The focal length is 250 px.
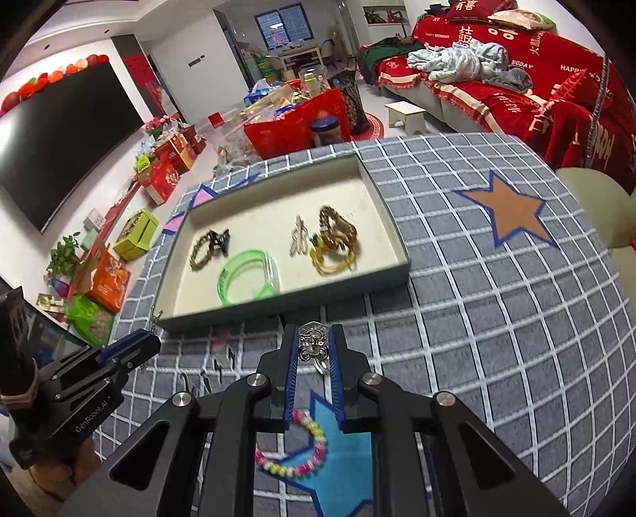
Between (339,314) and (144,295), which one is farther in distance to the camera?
(144,295)

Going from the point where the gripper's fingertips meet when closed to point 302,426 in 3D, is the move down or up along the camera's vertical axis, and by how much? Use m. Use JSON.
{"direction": "down", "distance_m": 0.090}

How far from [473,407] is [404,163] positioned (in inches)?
13.42

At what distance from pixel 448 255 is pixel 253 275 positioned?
0.710 ft

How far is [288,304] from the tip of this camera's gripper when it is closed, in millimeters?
100

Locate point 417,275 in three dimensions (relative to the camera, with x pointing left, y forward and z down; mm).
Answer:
(-103, 223, 3)

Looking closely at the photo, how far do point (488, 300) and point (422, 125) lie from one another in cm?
165.3

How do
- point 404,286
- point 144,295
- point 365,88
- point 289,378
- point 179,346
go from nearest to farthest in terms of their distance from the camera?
1. point 289,378
2. point 404,286
3. point 179,346
4. point 144,295
5. point 365,88

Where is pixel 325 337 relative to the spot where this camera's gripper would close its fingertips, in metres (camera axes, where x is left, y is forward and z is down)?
(-0.006, -0.005, -0.002)

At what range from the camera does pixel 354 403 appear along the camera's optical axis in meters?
0.07

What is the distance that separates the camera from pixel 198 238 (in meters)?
0.36

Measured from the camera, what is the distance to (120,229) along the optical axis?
150.9 cm

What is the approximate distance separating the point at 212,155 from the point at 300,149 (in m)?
2.06

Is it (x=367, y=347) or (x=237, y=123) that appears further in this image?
(x=237, y=123)

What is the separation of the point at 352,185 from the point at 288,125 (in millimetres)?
453

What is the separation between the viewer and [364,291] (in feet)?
0.72

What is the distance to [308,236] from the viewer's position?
11.46 inches

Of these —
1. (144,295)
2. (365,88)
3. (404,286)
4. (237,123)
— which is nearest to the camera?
(404,286)

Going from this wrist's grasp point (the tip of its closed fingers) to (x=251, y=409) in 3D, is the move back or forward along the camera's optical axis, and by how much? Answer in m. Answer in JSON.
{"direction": "back", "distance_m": 0.066}

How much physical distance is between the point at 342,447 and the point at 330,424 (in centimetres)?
2.2

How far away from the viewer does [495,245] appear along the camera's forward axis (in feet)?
0.70

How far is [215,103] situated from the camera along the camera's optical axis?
3.47 metres

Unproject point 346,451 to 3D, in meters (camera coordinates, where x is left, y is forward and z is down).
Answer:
(-0.027, 0.151, 0.139)

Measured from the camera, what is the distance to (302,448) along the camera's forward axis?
161mm

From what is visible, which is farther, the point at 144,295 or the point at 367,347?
the point at 144,295

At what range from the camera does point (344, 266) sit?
0.25 m

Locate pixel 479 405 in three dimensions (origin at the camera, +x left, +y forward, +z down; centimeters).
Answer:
(-13.3, 13.8, 10.6)
